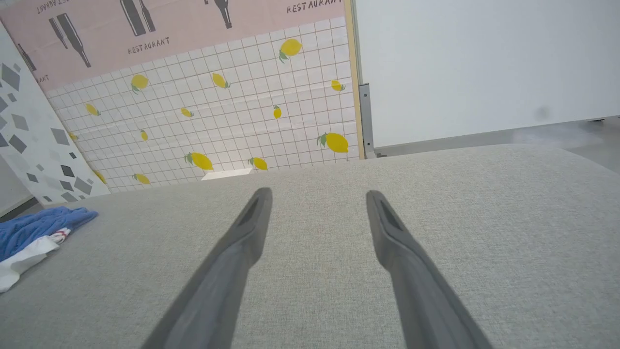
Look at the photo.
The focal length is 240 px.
Find the depth of the point at (180, 253). Give it in cm. Digits only.
29.1

In this image, is the point at (412, 183) over 40 cm away from the camera? Yes or no?
No

is the camera less than 11 cm away from the point at (273, 283)
Yes or no?
No

checking depth order, the point at (78, 24) or the point at (486, 196) nearer the camera?
point at (486, 196)

What's the camera's distance to the point at (261, 16)? Give it in cm. Digits only.
75.1

What is the depth value of the point at (381, 117)? Give it in cm. Digits only.
105.6

In the actual world, the point at (78, 24) is how far from the point at (412, 183)? Give it in cm. Digits only.
119.8

